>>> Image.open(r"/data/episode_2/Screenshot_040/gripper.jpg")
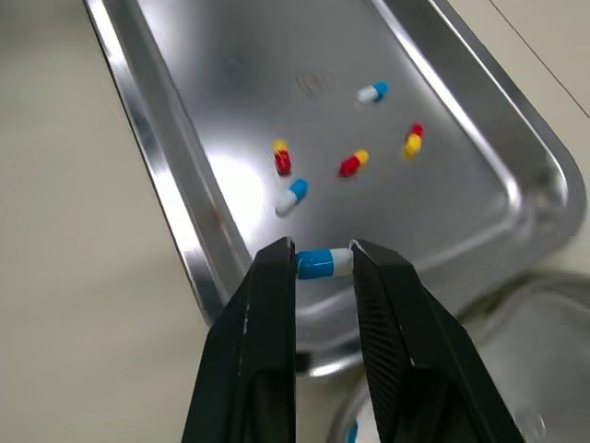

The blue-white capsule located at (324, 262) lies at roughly 10 cm from the camera.
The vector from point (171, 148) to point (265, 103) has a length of 7 cm.
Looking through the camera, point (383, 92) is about 23 cm away.
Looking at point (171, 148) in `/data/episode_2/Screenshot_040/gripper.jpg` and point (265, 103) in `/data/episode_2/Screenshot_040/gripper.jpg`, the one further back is point (265, 103) in `/data/episode_2/Screenshot_040/gripper.jpg`.
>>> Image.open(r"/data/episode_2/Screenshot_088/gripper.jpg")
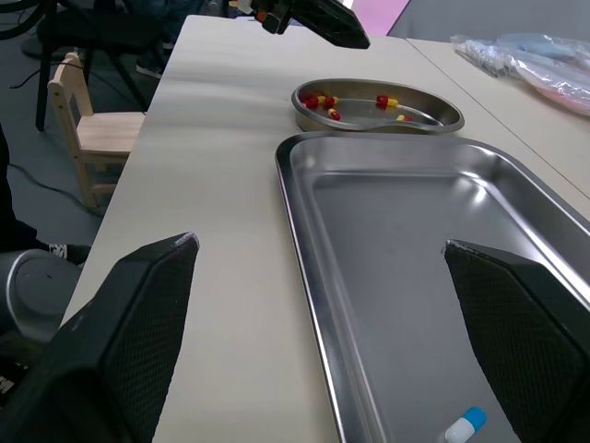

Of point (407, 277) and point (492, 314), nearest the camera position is point (492, 314).
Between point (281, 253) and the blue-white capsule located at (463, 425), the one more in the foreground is the blue-white capsule located at (463, 425).
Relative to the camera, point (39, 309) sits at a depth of 29 cm.
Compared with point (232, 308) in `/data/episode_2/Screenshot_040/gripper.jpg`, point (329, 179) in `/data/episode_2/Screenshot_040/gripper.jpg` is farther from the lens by 14 cm.
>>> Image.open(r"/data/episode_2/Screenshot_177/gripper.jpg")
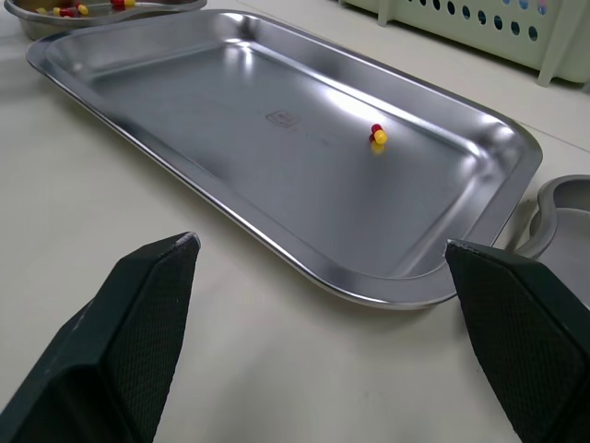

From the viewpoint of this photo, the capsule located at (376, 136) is 25 cm away.
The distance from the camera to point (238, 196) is 16 cm.
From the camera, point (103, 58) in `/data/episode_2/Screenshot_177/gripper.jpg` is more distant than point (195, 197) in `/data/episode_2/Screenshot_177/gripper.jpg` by 8 cm.
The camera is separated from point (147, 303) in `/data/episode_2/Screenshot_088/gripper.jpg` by 7 cm.
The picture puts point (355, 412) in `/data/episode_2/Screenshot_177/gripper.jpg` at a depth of 12 cm.
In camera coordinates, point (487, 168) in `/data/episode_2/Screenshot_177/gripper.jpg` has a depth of 25 cm.
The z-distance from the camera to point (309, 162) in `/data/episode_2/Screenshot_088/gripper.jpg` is 28 cm.
